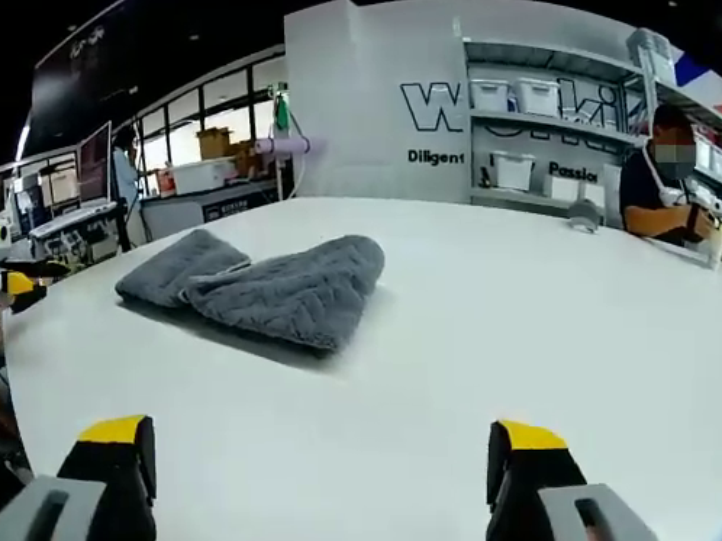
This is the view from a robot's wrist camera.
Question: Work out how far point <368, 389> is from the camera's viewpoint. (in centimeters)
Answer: The camera is 22.8 centimeters from point <368, 389>.

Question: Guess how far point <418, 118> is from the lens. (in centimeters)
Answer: The depth is 248.9 centimeters.

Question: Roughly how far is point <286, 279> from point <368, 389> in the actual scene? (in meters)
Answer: Close to 0.137 meters.

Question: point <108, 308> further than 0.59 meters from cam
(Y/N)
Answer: N

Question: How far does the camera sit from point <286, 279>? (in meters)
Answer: About 0.299 meters from the camera.

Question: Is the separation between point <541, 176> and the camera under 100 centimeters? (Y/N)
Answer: N

